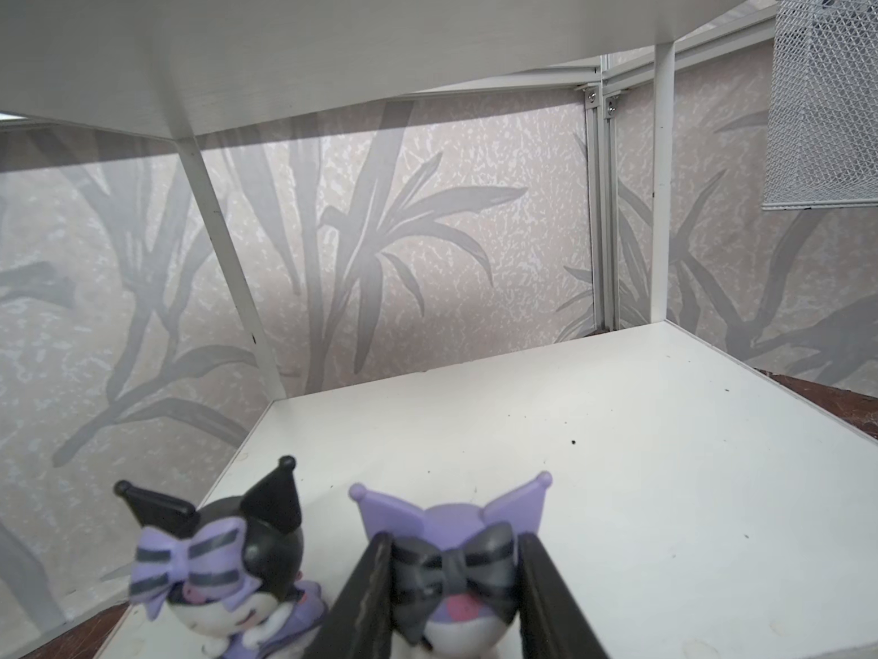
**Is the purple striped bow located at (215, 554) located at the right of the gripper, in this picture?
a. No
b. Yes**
a.

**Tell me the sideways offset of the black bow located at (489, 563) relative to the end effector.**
0.8 centimetres right

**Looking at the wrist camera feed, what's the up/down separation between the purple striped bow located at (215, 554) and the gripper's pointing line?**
0.3 centimetres up

